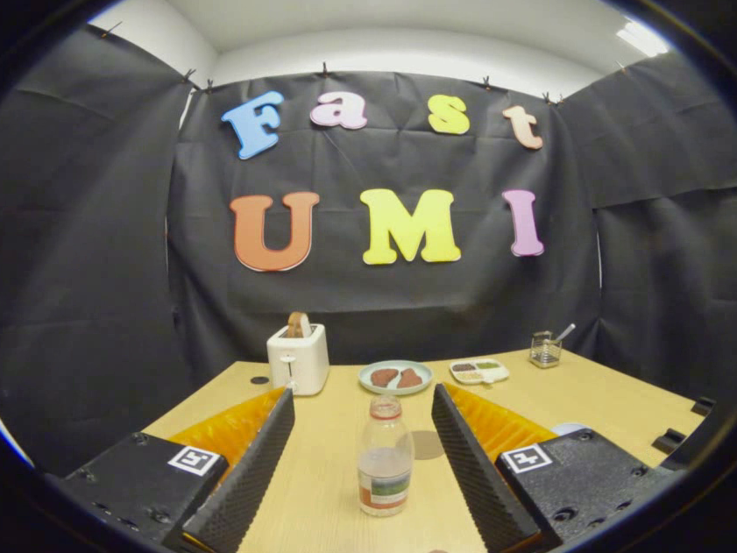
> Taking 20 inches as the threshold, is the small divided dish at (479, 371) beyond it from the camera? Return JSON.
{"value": true}
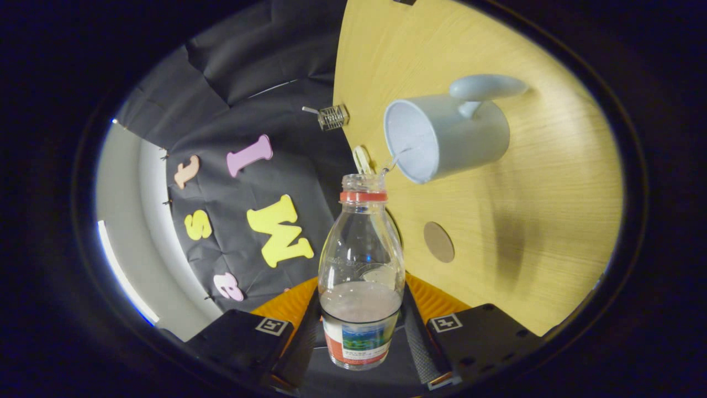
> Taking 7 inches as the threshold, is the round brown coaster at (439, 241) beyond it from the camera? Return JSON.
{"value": true}
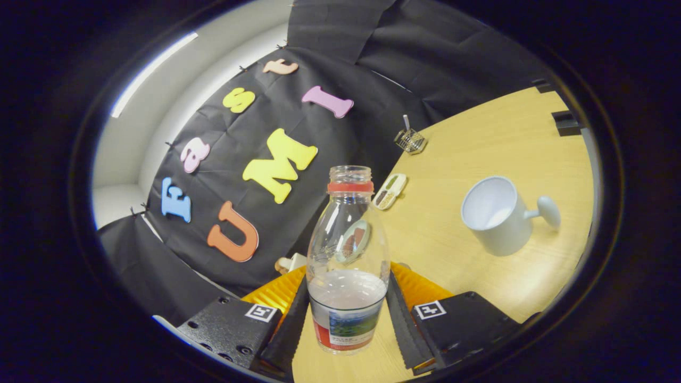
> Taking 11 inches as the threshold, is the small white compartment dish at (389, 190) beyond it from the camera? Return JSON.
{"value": true}
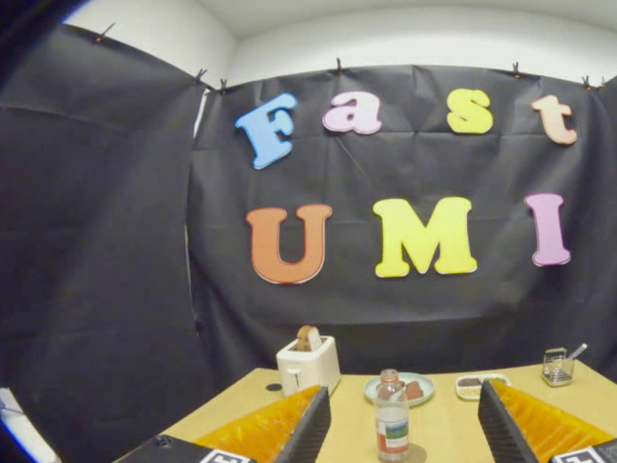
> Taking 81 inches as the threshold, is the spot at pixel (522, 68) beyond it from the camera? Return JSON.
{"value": false}
